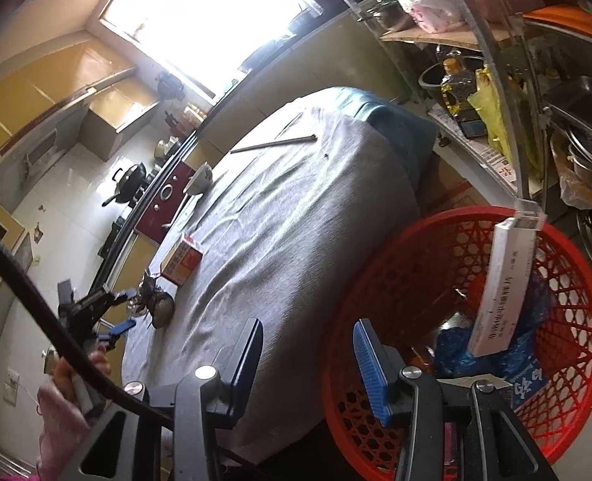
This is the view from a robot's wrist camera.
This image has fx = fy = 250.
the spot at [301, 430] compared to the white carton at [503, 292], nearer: white carton at [503, 292]
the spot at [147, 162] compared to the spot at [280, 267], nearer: spot at [280, 267]
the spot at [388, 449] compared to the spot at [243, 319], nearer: spot at [388, 449]
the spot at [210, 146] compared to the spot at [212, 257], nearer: spot at [212, 257]
